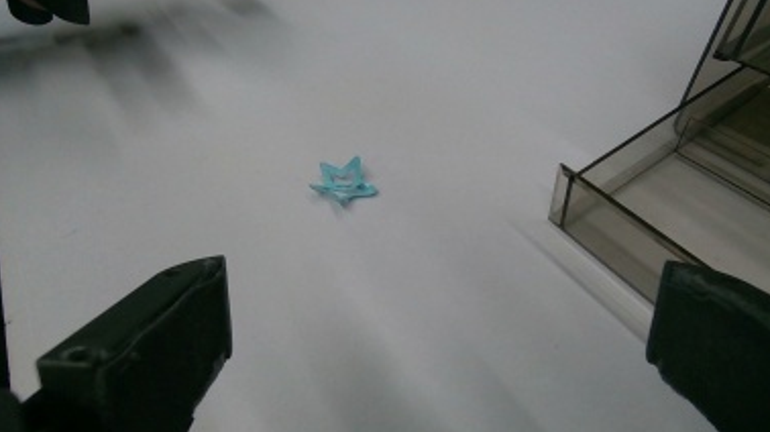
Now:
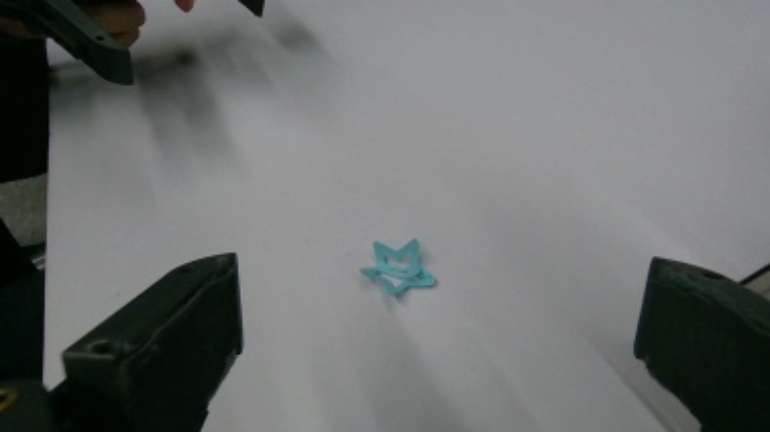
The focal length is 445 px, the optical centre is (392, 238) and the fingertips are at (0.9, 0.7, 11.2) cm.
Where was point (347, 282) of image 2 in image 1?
[298, 199]
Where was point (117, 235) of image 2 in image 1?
[71, 181]
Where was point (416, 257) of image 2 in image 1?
[359, 173]
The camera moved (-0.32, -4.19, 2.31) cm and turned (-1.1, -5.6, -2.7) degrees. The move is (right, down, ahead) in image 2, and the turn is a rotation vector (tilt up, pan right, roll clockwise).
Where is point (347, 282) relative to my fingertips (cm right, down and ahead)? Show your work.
In image 1: (298, 199)
Lens distortion: small
With the camera's turn undone = (298, 199) rotated by (1.1, 5.6, 2.7) degrees = (345, 188)
Parallax in y = 188 - 282 = -94 px
Pixels from centre = 188 - 238 = -50 px
Depth = (focal length * move down - pixels from centre * move ahead) / parallax = (445 * (-4.19) - (-50) * 2.31) / (-94) = (-1864.55 - (-115.5)) / (-94) = -1749.05 / (-94) = 18.6 cm
Right of the camera = (x - centre x) * depth / focal length = (347 - 392) * 18.6 / 445 = -1.9 cm
Down from the camera = (y - centre y) * depth / focal length = (282 - 238) * 18.6 / 445 = 1.8 cm
Offset = (right, down, depth) - fingertips = (-1.9, 1.8, 18.6) - (0.9, 0.7, 11.2) = (-2.8, 1.1, 7.4) cm
Between the fingers? no
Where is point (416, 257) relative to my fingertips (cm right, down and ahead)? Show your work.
In image 1: (359, 173)
Lens distortion: small
With the camera's turn undone = (359, 173) rotated by (1.1, 5.6, 2.7) degrees = (406, 164)
Parallax in y = 164 - 257 = -93 px
Pixels from centre = 164 - 238 = -74 px
Depth = (focal length * move down - pixels from centre * move ahead) / parallax = (445 * (-4.19) - (-74) * 2.31) / (-93) = (-1864.55 - (-170.94)) / (-93) = -1693.61 / (-93) = 18.2 cm
Right of the camera = (x - centre x) * depth / focal length = (416 - 392) * 18.2 / 445 = 1.0 cm
Down from the camera = (y - centre y) * depth / focal length = (257 - 238) * 18.2 / 445 = 0.8 cm
Offset = (right, down, depth) - fingertips = (1.0, 0.8, 18.2) - (0.9, 0.7, 11.2) = (0.1, 0.1, 7.0) cm
Between the fingers? no
